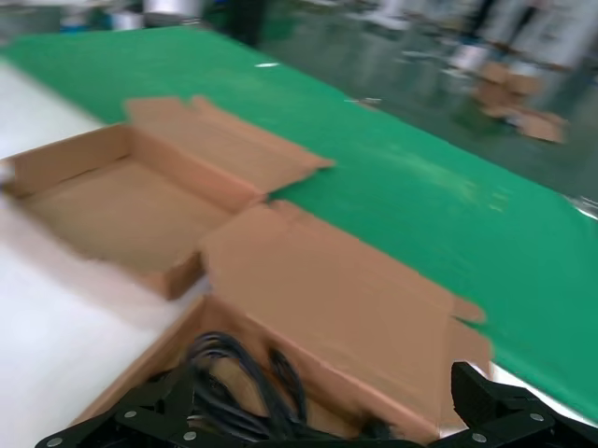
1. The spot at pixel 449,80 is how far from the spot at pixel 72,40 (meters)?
3.956 m
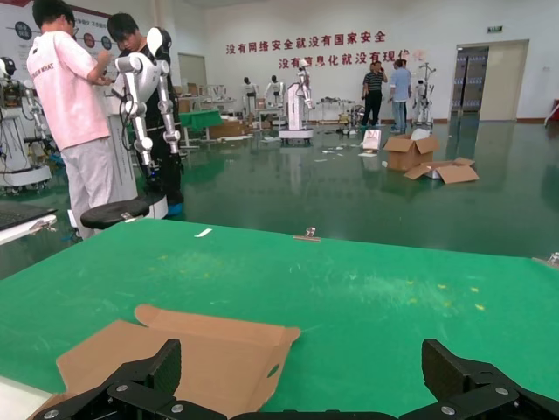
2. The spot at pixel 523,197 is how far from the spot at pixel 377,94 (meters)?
3.378 m
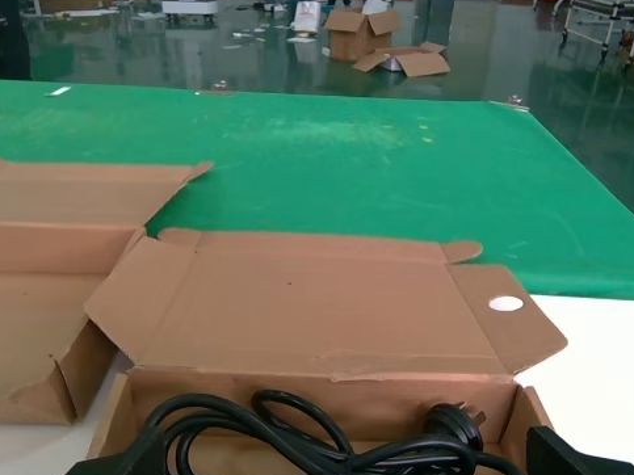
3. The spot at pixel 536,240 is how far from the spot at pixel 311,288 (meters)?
0.256 m
